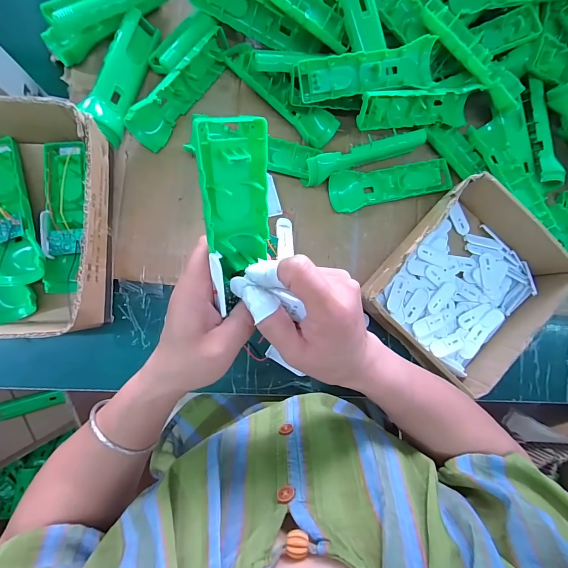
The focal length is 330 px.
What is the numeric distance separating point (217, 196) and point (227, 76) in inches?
12.09

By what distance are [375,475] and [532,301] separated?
32.4 centimetres

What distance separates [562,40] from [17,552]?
765 millimetres

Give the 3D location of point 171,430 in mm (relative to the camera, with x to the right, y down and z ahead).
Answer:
(-151, 199, 454)

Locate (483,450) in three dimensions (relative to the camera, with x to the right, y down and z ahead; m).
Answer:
(0.171, 0.143, 0.274)

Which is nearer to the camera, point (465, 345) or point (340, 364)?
point (340, 364)

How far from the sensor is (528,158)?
0.423m

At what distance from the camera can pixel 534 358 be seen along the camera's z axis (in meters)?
0.441

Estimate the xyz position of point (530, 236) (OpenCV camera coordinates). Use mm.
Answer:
(307, -59, 392)

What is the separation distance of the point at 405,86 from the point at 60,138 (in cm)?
39.6

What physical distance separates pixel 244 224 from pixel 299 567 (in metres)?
0.207

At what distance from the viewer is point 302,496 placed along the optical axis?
23.2 cm

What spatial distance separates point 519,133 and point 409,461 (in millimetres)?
439

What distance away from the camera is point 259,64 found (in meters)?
0.376

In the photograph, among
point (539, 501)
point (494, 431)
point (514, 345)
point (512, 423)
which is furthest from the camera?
point (512, 423)

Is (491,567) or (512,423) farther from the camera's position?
(512,423)

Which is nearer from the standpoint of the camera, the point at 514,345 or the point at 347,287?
the point at 347,287

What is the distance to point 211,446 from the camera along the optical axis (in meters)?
0.279

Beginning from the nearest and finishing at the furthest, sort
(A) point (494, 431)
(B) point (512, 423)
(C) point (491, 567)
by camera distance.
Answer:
(C) point (491, 567) → (A) point (494, 431) → (B) point (512, 423)

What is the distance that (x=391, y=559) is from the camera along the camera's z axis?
0.182 meters

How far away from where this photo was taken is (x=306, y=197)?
1.360 ft

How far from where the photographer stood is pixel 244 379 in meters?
0.403

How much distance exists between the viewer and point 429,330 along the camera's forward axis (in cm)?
40.3
